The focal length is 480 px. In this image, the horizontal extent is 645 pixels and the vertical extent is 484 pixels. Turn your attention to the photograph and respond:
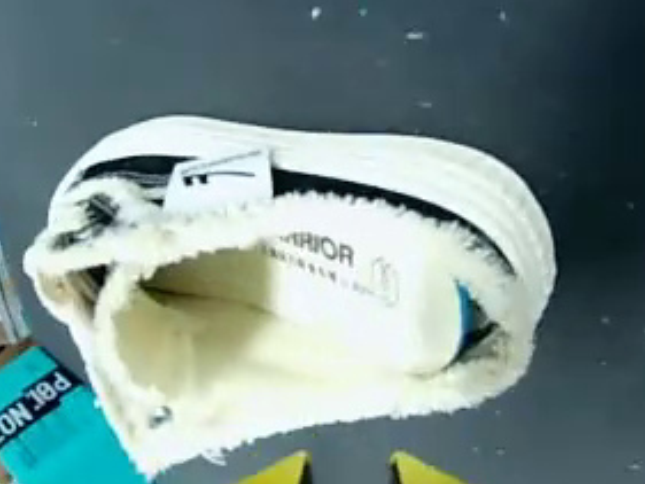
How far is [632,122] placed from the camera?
0.115 metres

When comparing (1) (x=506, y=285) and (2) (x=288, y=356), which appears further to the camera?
(2) (x=288, y=356)

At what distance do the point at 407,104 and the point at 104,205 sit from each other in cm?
12.3

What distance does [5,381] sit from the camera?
51.7cm

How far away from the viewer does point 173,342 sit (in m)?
0.179

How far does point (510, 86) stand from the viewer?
13.3 centimetres

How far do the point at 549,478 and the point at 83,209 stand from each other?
237mm

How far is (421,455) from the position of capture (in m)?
0.223

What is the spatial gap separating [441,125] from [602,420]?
12.9 centimetres

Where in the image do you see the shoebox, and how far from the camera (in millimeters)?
(60, 455), 424 millimeters

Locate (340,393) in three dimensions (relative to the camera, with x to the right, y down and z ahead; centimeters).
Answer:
(0.6, 5.1, 15.8)

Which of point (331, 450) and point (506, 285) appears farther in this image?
point (331, 450)

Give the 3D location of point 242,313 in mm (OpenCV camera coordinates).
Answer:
(-33, 29, 195)

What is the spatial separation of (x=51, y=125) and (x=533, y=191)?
31.9 cm

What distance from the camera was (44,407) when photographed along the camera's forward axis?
0.482m

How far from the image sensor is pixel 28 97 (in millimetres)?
315

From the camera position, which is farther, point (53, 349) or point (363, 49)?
point (53, 349)

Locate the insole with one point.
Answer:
(336, 274)

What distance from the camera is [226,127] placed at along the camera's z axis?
20.0 cm
